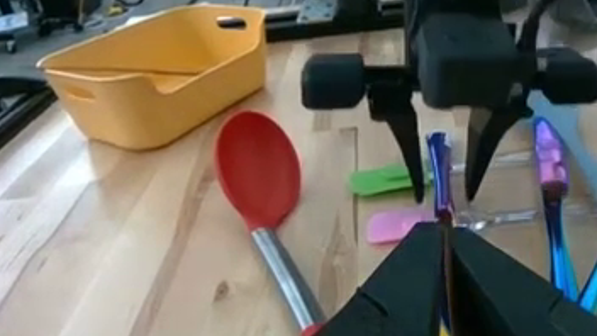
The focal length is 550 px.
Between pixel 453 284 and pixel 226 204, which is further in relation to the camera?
pixel 226 204

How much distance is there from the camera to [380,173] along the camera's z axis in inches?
15.38

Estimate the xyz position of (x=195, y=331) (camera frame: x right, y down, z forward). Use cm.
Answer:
(-5.0, 8.3, 29.2)

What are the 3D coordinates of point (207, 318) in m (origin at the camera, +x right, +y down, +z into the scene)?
(-0.045, 0.077, 0.295)

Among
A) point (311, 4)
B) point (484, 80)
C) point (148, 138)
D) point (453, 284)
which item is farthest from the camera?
point (311, 4)

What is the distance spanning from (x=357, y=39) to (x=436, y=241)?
62.8cm

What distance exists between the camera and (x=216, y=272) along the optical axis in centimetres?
32.1

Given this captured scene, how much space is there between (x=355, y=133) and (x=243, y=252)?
16.7 cm

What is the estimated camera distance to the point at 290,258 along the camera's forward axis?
1.031 ft

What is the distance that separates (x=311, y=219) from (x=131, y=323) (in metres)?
0.124

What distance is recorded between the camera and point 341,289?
0.313m

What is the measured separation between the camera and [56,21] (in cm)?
343.1

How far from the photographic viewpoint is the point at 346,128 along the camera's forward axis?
1.530 feet

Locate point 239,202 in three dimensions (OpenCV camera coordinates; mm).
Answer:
(-36, 22, 365)

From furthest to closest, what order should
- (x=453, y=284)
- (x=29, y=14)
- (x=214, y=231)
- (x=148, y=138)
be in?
(x=29, y=14) > (x=148, y=138) > (x=214, y=231) > (x=453, y=284)

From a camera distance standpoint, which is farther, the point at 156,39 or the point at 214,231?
the point at 156,39

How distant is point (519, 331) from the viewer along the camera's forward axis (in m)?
0.063

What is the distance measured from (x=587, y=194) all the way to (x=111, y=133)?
381 mm

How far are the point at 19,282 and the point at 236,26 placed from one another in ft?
1.218

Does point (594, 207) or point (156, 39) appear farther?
point (156, 39)

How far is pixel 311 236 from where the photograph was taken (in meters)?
0.356

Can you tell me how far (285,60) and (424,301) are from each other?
572 millimetres

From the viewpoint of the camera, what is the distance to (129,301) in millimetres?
321
